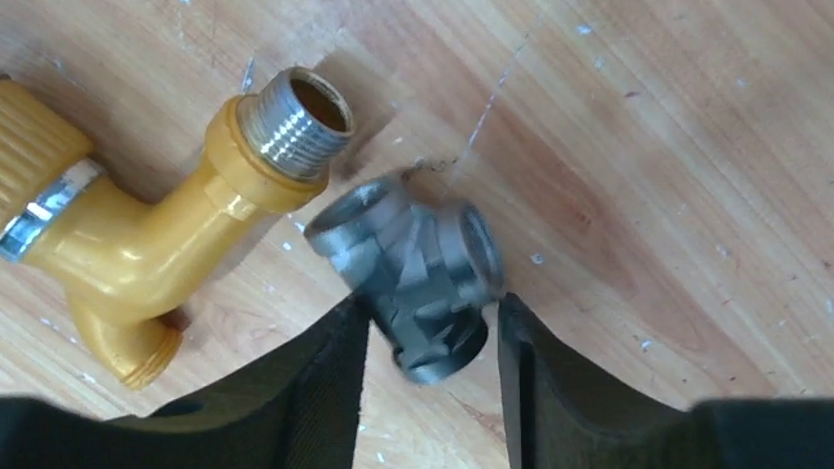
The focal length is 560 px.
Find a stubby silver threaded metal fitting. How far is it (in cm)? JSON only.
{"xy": [296, 114], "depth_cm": 11.0}
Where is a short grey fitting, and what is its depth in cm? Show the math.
Location: (411, 252)
Edges: (362, 184), (480, 348)
Size in pixels = √((480 - 362)² + (348 - 184)²) = 202 px
True size ≈ 4.8 cm
Depth = focal length · true size / size in pixels = 560 · 4.8 / 202 = 13.3 cm
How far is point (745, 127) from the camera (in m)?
0.122
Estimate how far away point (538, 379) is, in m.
0.088
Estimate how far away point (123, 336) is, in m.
0.149
